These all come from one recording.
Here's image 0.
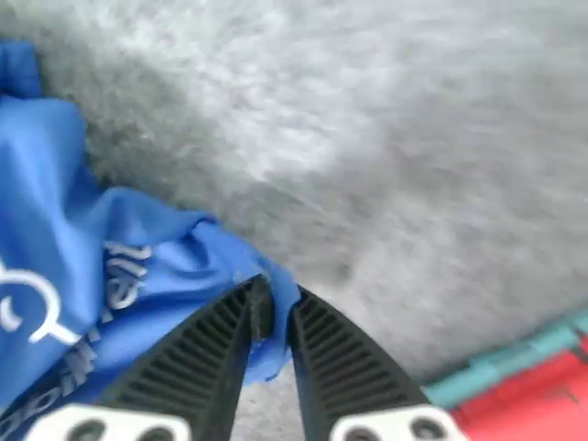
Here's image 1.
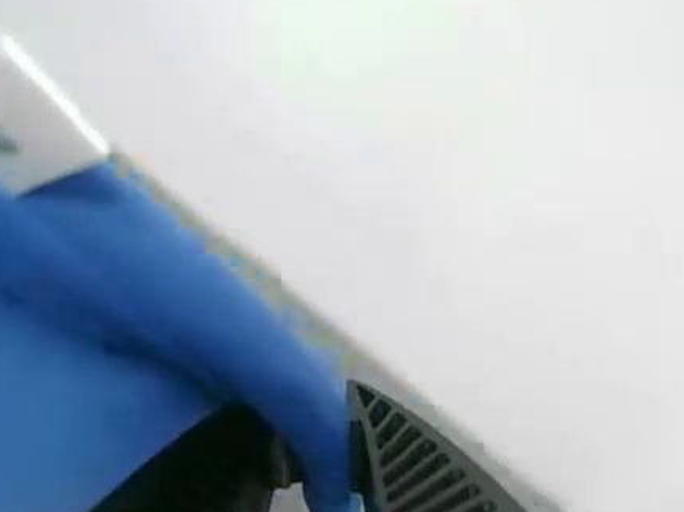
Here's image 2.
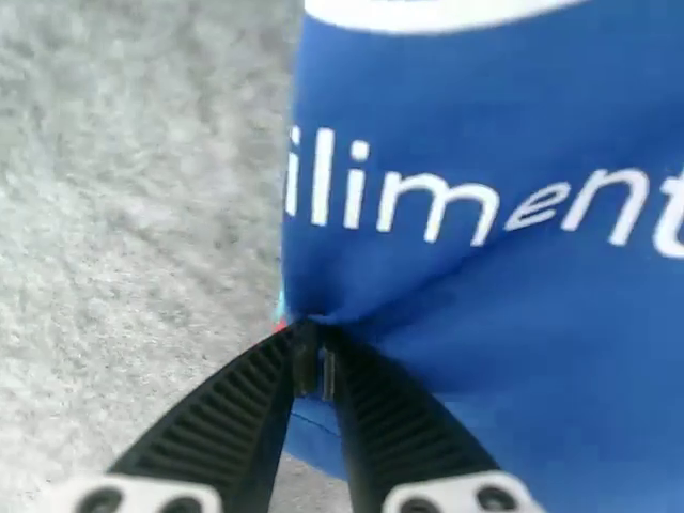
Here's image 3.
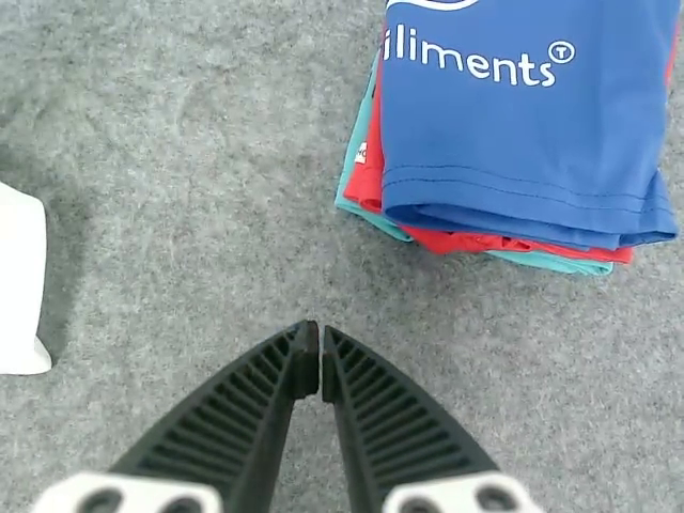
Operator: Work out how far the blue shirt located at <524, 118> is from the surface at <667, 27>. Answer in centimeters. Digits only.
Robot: 9.4
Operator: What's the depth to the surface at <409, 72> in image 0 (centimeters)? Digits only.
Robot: 13.5
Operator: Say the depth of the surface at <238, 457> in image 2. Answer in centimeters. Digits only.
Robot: 8.5
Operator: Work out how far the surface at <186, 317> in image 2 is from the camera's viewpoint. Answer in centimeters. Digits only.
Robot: 17.3
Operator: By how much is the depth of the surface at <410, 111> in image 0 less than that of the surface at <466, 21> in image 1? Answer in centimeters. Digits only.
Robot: 39.3
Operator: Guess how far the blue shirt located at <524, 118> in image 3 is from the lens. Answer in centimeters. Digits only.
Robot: 21.6
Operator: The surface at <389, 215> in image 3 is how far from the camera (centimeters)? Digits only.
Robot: 20.5
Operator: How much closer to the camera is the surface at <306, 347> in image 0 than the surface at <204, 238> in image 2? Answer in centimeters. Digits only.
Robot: 5.0
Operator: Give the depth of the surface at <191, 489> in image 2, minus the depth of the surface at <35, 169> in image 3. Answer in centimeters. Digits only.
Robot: -16.3
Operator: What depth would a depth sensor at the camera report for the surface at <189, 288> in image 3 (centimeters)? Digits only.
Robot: 23.3
